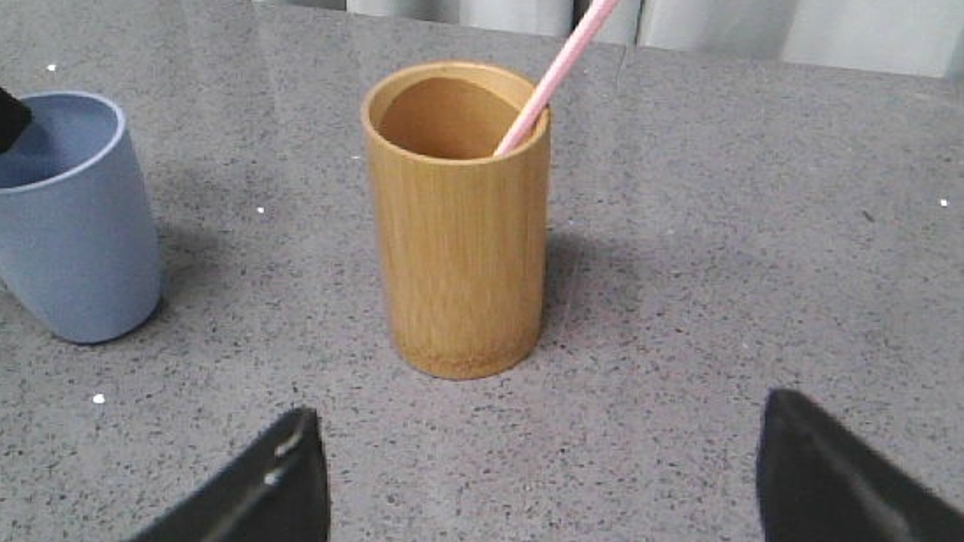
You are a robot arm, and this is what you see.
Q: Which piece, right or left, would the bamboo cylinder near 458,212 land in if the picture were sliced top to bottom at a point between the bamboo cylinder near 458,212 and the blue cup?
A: Right.
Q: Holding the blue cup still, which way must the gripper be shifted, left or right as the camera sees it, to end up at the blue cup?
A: Left.
